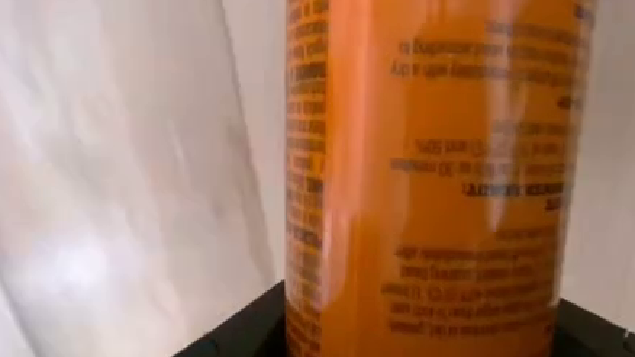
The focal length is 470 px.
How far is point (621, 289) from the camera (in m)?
0.14
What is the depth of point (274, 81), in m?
0.14
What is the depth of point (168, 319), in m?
0.18
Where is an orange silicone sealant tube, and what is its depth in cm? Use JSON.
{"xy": [438, 38], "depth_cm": 5.5}
